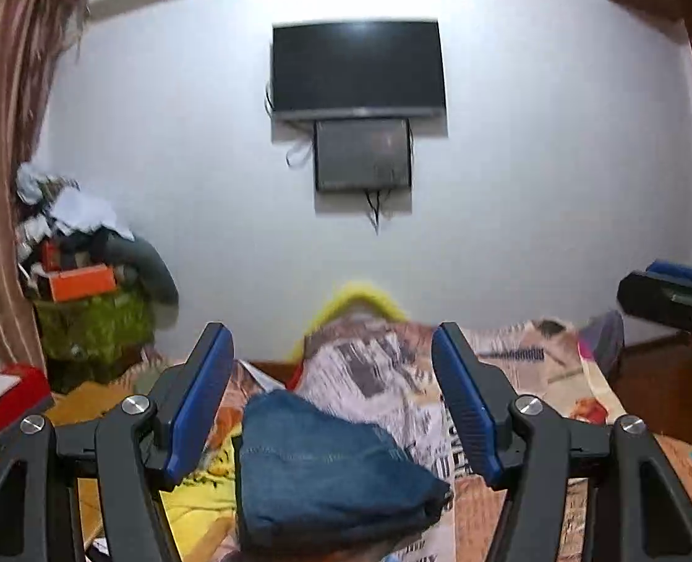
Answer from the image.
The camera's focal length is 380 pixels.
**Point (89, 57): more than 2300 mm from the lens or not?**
No

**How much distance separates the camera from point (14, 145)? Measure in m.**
Roughly 1.226 m from the viewpoint.

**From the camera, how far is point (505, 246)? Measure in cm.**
I'd say 164.3 cm.

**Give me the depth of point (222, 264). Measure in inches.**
66.2 in.

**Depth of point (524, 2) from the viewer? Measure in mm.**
That's 1334 mm.

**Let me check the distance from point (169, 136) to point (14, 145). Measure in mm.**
Straight line: 850 mm.

